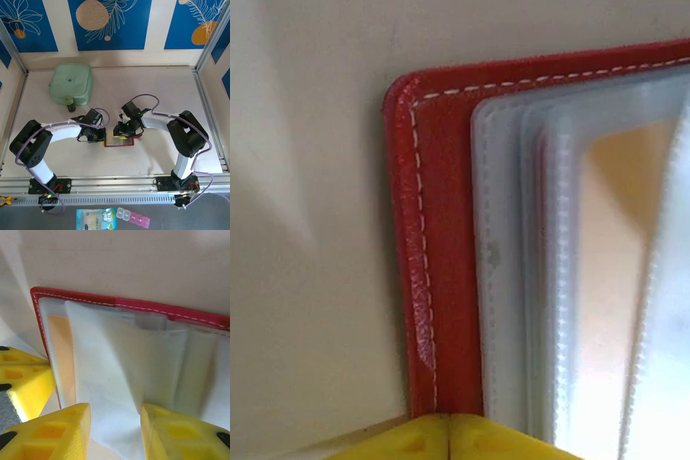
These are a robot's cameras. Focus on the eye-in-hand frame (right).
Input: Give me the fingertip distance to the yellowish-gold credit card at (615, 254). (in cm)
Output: 4.3 cm
